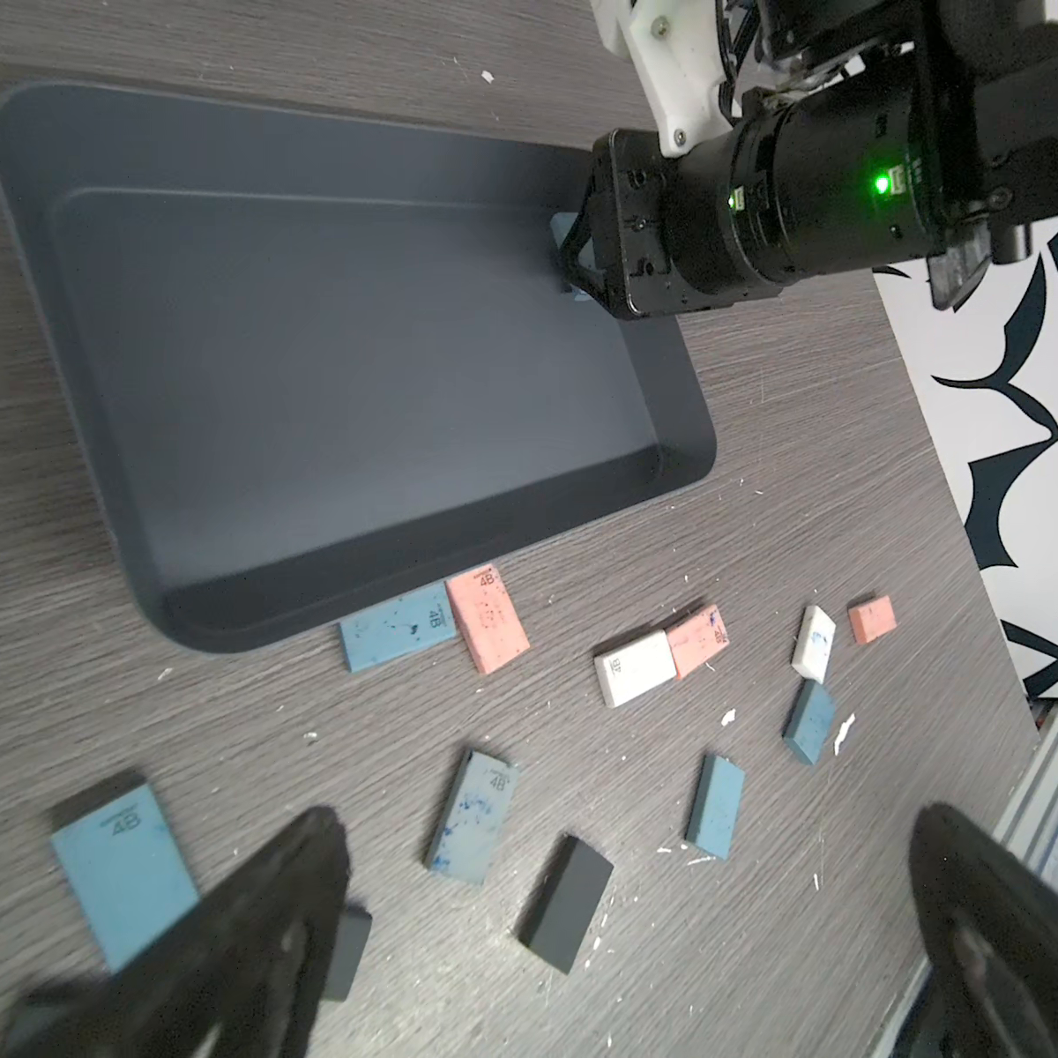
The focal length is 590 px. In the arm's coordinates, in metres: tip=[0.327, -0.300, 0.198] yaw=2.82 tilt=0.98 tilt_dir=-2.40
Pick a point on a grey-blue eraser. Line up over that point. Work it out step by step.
Grey-blue eraser: at (711, 828)
Where the gripper would land: (349, 781)
Gap right in the image ~ 0.188 m
Gap up in the image ~ -0.029 m
Image right, in the arm's axes = (cos(yaw), sin(yaw)) = (cos(2.82), sin(2.82)) = (-0.949, 0.316)
Image up, in the arm's axes = (-sin(yaw), cos(yaw)) = (-0.316, -0.949)
Move = gap right * image right + gap up * image up = 0.188 * (-0.949, 0.316) + (-0.029) * (-0.316, -0.949) = (-0.169, 0.087) m
Goal = tip + move = (0.327, -0.300) + (-0.169, 0.087) = (0.158, -0.213) m
Length of the move = sqrt((-0.169)**2 + 0.087**2) = 0.190 m
Lined up before the move (within 0.02 m)? 0.190 >= 0.02, so no
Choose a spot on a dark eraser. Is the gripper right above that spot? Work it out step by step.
Dark eraser: at (576, 883)
Where the gripper would land: (349, 781)
Gap right in the image ~ 0.102 m
Gap up in the image ~ -0.044 m
Image right, in the arm's axes = (cos(yaw), sin(yaw)) = (cos(2.82), sin(2.82)) = (-0.949, 0.316)
Image up, in the arm's axes = (-sin(yaw), cos(yaw)) = (-0.316, -0.949)
Move = gap right * image right + gap up * image up = 0.102 * (-0.949, 0.316) + (-0.044) * (-0.316, -0.949) = (-0.083, 0.074) m
Goal = tip + move = (0.327, -0.300) + (-0.083, 0.074) = (0.244, -0.226) m
Length of the move = sqrt((-0.083)**2 + 0.074**2) = 0.111 m
Lined up (within 0.02 m)? 0.111 >= 0.02, so no
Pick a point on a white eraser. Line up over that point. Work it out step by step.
White eraser: at (634, 670)
Where the gripper would land: (349, 781)
Gap right in the image ~ 0.134 m
Gap up in the image ~ 0.046 m
Image right, in the arm's axes = (cos(yaw), sin(yaw)) = (cos(2.82), sin(2.82)) = (-0.949, 0.316)
Image up, in the arm's axes = (-sin(yaw), cos(yaw)) = (-0.316, -0.949)
Move = gap right * image right + gap up * image up = 0.134 * (-0.949, 0.316) + 0.046 * (-0.316, -0.949) = (-0.142, -0.001) m
Goal = tip + move = (0.327, -0.300) + (-0.142, -0.001) = (0.185, -0.301) m
Length of the move = sqrt((-0.142)**2 + (-0.001)**2) = 0.142 m
Lined up before the move (within 0.02 m)? 0.142 >= 0.02, so no
